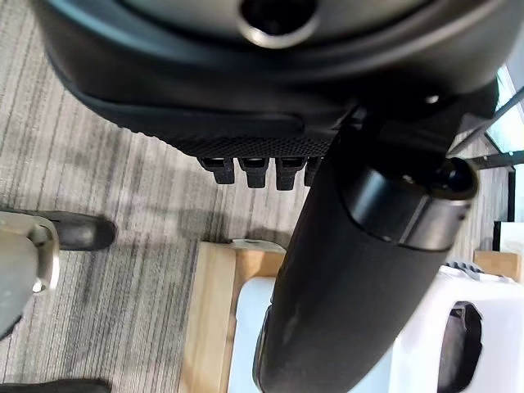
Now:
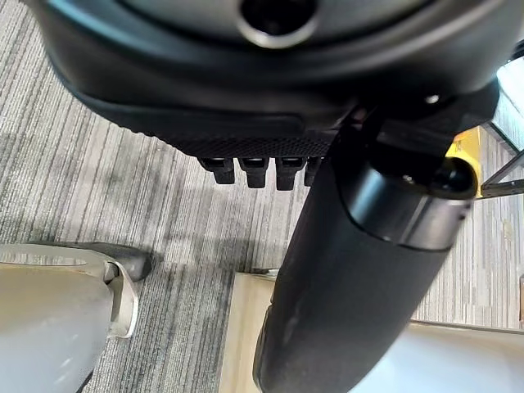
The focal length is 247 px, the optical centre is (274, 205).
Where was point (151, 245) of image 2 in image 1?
[113, 214]
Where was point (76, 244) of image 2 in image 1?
[36, 212]
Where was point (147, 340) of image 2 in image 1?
[114, 302]
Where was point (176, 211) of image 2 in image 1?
[138, 181]
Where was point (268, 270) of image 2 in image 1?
[232, 240]
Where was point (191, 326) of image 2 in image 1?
[157, 290]
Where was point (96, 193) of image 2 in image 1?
[53, 161]
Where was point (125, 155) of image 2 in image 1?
[82, 123]
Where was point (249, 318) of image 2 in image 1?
[211, 282]
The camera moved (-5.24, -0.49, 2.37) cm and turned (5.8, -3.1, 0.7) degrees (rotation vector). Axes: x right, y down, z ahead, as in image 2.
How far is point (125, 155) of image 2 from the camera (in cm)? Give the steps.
Match in image 1: (82, 123)
Lens distortion: small
Corrected for the turn = (82, 123) rotated by (-5.8, 3.1, -0.7) degrees = (106, 155)
Shift in x = 106 - 125 = -19 px
Pixels from centre = 106 - 274 = -168 px
Depth = (focal length · move right - pixels from centre · move ahead) / shift = (247 · (-5.24) - (-168) · 2.37) / (-19) = (-1294.28 - (-398.16)) / (-19) = -896.12 / (-19) = 47.2 cm
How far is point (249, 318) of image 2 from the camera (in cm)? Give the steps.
Match in image 1: (211, 282)
Lens distortion: small
Corrected for the turn = (211, 282) rotated by (-5.8, 3.1, -0.7) degrees = (224, 310)
Shift in x = 224 - 249 = -25 px
Pixels from centre = 224 - 274 = -50 px
Depth = (focal length · move right - pixels from centre · move ahead) / shift = (247 · (-5.24) - (-50) · 2.37) / (-25) = (-1294.28 - (-118.5)) / (-25) = -1175.78 / (-25) = 47.0 cm
